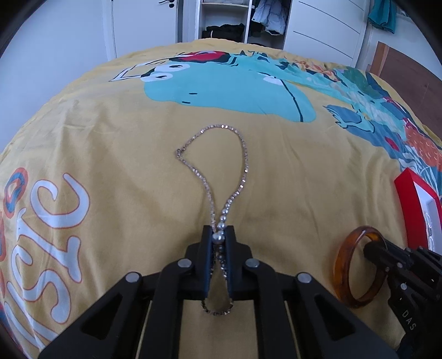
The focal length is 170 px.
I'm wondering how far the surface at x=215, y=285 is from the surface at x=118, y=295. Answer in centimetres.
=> approx. 6.4 cm
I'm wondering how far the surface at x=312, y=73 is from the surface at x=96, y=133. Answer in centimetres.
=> approx. 69.6 cm
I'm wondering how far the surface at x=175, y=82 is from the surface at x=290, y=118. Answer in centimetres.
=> approx. 21.3 cm
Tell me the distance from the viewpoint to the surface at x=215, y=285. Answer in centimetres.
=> approx. 9.8 cm
